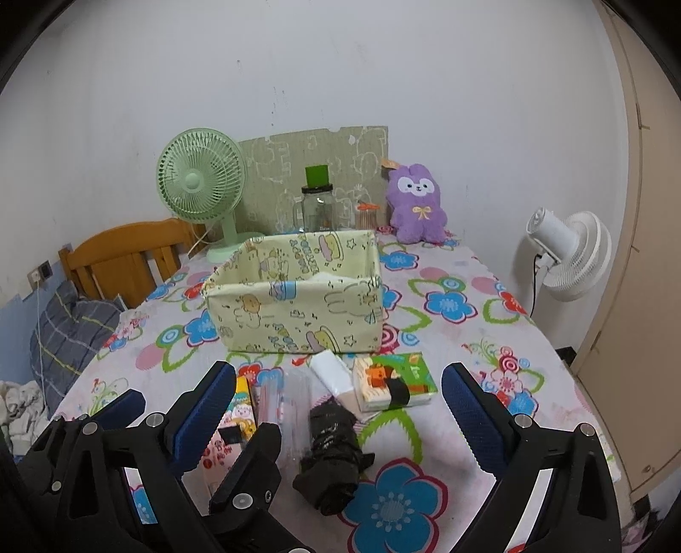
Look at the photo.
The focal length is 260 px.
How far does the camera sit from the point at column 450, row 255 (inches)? 20.1
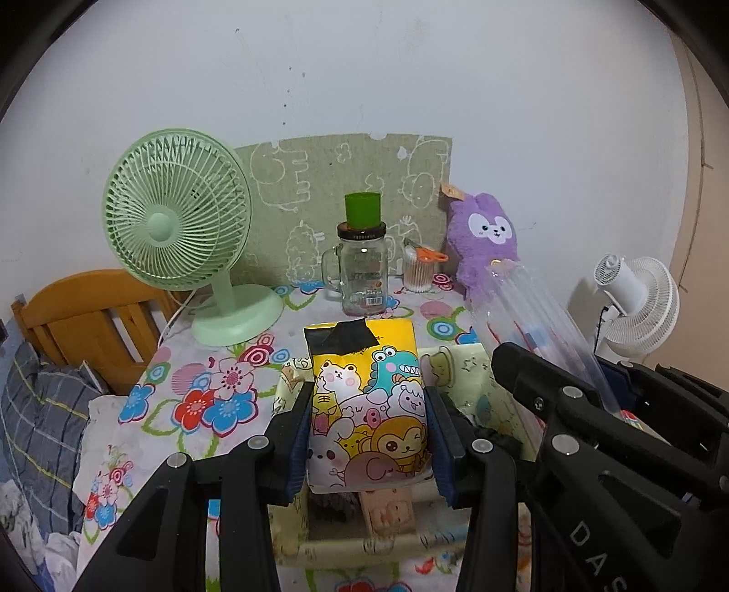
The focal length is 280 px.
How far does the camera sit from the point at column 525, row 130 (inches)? 16.3
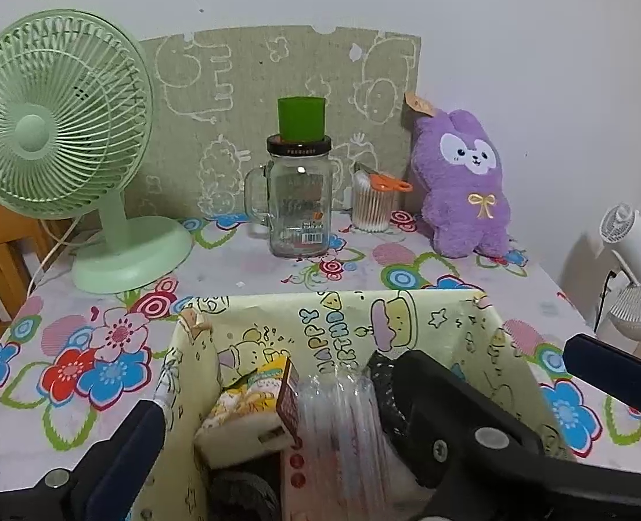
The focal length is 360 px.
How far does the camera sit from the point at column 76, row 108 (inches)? 8.9
